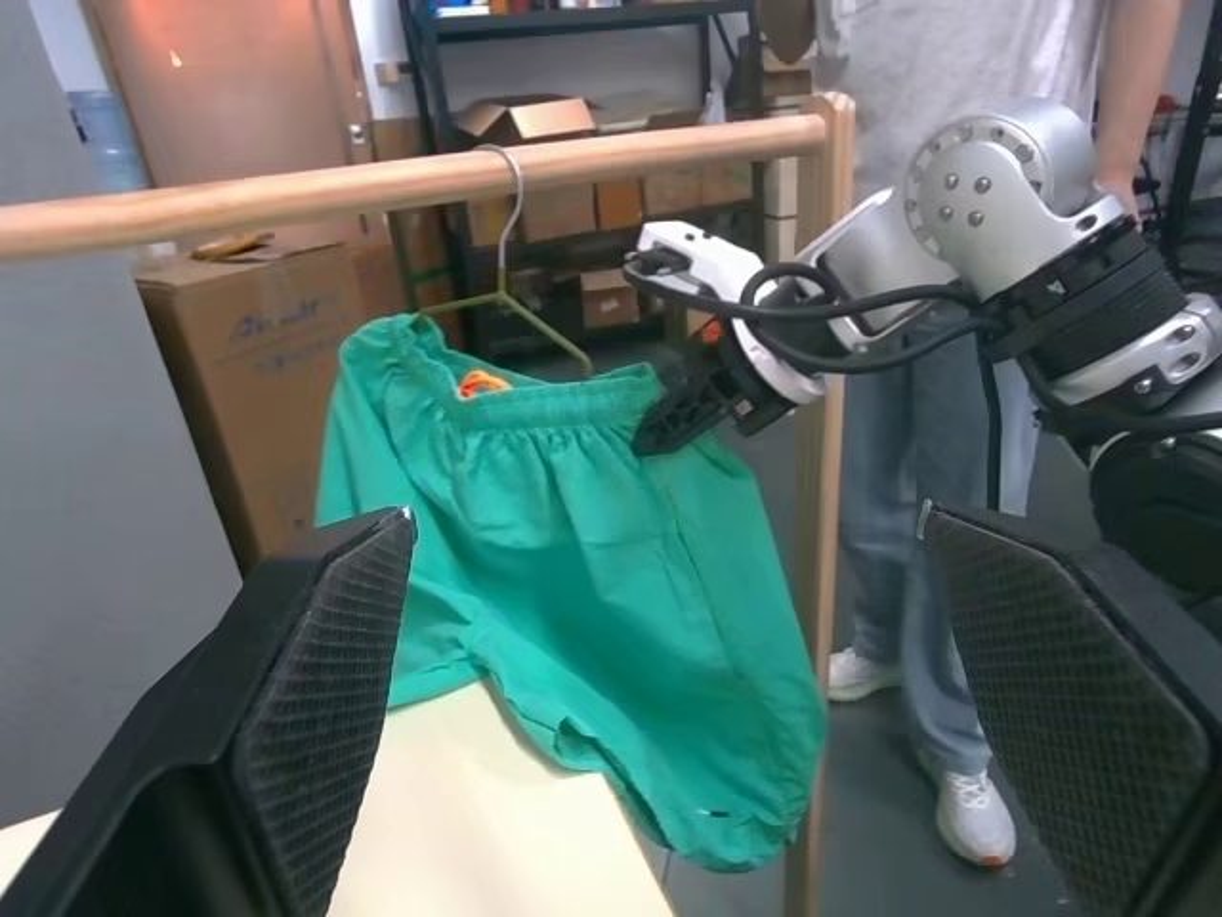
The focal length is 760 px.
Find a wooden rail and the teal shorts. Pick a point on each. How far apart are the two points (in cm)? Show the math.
Wooden rail: at (382, 184), depth ≈ 40.5 cm
Teal shorts: at (594, 553), depth ≈ 43.5 cm
Difference in the image plane ≈ 23.3 cm
Depth difference = 43.5 - 40.5 = 3.0 cm
Total distance = sqrt(difference in the image plane^2 + depth difference^2) = sqrt(23.3^2 + 3.0^2) = 23.5 cm
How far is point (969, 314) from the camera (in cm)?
31.2
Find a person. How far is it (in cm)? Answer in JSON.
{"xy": [936, 476], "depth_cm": 103.4}
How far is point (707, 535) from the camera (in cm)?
43.2
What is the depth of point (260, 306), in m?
1.029
